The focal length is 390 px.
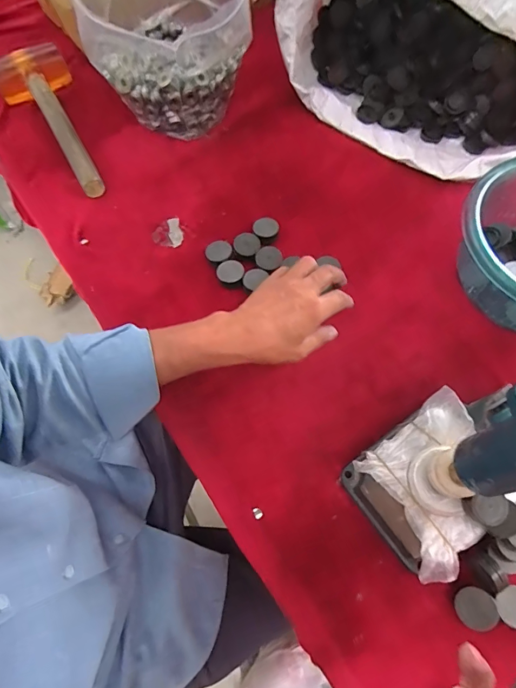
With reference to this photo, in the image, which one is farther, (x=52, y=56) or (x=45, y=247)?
(x=45, y=247)

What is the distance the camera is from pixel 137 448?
0.520 m

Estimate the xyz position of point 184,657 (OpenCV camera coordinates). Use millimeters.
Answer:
(-85, 368, 430)

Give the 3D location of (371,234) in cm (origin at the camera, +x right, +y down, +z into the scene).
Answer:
(14.8, -13.9, 51.7)

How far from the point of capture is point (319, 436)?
409 mm

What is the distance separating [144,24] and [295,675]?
0.941 meters

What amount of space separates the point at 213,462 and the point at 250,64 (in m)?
0.561

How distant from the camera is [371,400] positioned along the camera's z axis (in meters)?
0.426

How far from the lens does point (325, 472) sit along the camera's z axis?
388 mm

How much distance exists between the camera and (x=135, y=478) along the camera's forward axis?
1.666ft

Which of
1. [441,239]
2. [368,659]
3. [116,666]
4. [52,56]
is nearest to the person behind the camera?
[368,659]

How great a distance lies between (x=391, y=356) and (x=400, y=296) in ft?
0.276

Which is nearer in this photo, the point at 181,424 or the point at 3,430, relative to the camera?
the point at 3,430

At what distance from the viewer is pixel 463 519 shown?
1.108 feet

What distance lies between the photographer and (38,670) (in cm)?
28.3

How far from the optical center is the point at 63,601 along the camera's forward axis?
335mm

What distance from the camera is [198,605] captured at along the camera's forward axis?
461 millimetres

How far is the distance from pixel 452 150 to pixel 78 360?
0.584 metres

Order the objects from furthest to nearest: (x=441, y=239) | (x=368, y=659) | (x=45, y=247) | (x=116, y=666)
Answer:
(x=45, y=247) > (x=441, y=239) > (x=116, y=666) > (x=368, y=659)

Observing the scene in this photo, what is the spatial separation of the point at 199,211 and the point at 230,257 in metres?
0.097

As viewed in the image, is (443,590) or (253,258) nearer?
(443,590)

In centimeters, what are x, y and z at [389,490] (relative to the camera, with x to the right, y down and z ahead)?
(12.2, 13.6, 34.9)

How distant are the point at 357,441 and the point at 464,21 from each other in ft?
1.971
